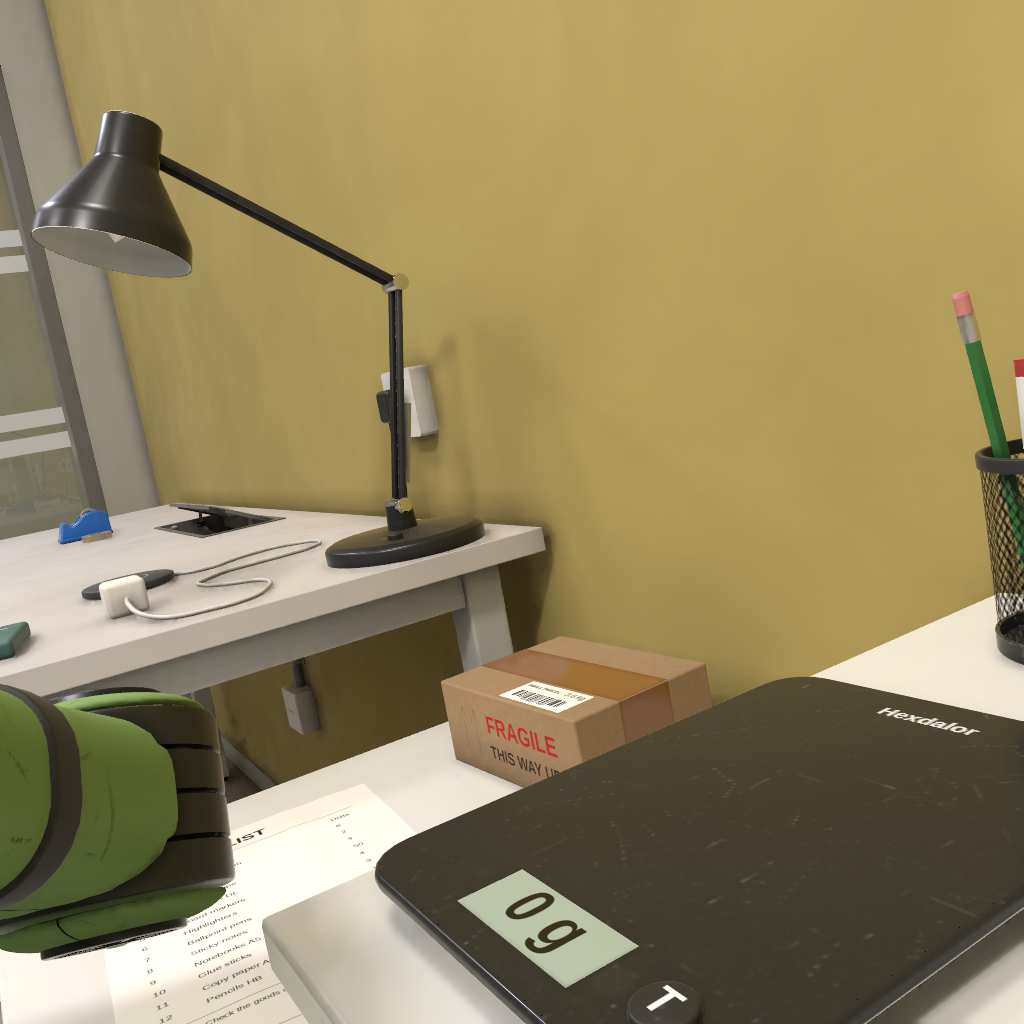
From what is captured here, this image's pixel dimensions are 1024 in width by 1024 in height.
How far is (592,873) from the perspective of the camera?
29.8 centimetres

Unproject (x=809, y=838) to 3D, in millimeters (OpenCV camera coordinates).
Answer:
(91, 100, 296)

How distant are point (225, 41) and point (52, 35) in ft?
4.955

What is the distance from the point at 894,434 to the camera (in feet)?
2.039

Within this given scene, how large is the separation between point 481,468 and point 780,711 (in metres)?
0.733

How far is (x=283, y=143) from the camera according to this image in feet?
4.577

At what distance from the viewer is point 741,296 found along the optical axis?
2.320 ft

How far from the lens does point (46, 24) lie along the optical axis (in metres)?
2.636

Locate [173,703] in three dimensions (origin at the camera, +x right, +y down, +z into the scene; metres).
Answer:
(-0.133, 0.075, 0.377)

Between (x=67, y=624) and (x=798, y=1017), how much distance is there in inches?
34.11

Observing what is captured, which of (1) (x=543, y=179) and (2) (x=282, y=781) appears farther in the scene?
(2) (x=282, y=781)

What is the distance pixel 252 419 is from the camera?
183.6 cm

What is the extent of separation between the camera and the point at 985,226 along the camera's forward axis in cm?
54.0

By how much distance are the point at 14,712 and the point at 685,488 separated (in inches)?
24.19

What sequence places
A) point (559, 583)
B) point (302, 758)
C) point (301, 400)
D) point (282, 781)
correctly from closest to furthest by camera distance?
point (559, 583) → point (301, 400) → point (302, 758) → point (282, 781)

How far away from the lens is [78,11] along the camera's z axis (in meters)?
2.312

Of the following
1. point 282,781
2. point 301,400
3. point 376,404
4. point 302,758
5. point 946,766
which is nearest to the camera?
point 946,766

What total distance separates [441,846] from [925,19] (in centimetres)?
51.5

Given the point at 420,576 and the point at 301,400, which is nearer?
the point at 420,576

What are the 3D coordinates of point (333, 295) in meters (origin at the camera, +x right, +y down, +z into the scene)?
(-0.253, -0.307, 1.363)

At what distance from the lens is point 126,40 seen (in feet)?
6.563

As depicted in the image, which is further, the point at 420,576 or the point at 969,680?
the point at 420,576

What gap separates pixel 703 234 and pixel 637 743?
1.510 ft
